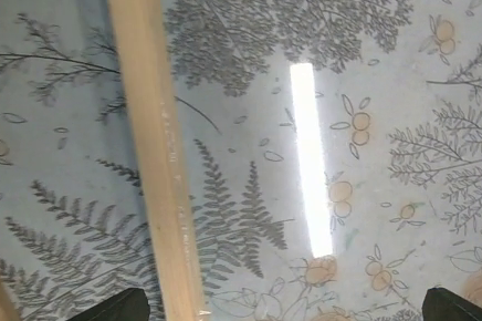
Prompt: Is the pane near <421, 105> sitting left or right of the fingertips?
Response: right

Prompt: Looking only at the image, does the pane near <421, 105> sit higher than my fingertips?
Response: yes

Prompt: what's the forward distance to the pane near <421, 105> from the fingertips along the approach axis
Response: about 5.0in

